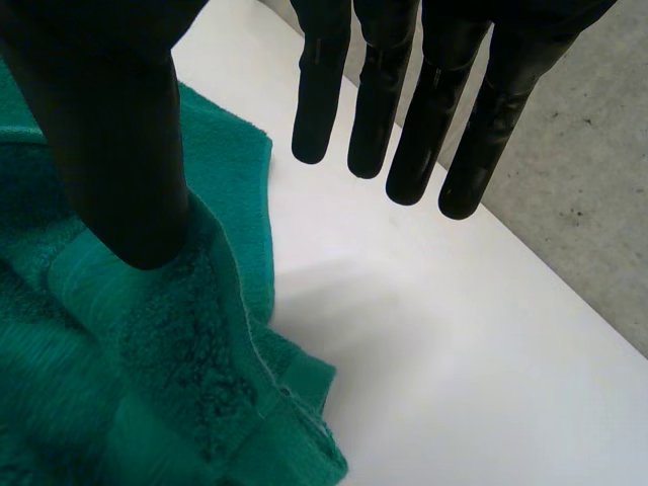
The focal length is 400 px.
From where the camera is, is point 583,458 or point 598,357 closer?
point 583,458

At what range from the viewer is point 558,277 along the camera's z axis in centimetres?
54.1

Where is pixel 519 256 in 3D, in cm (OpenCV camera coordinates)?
(26.7, 2.3, 53.2)

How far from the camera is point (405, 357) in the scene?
0.320m

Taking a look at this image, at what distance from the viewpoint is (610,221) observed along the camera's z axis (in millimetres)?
498

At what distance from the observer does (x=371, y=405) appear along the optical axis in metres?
0.278

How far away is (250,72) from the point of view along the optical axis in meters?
0.568

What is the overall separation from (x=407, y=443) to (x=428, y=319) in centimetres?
12.3

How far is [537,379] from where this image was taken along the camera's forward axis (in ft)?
1.215

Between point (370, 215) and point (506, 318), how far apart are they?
179mm

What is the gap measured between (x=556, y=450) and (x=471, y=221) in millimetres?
295

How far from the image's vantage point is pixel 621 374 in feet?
1.442

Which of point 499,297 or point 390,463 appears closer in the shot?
point 390,463

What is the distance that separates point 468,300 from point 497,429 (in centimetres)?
13.3

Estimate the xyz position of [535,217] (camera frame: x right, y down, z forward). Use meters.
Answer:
(0.301, -0.032, 0.557)

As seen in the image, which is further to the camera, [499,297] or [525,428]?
[499,297]

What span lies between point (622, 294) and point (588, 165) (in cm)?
16.8

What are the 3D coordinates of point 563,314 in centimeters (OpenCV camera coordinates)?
(29.2, 9.0, 47.6)

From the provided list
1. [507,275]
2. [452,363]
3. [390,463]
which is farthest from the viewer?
[507,275]

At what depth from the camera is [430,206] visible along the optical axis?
51.1 centimetres

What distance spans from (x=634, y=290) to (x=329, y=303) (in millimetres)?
415

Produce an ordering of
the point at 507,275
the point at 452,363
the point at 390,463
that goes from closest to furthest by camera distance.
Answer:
the point at 390,463 < the point at 452,363 < the point at 507,275

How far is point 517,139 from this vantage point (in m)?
0.558
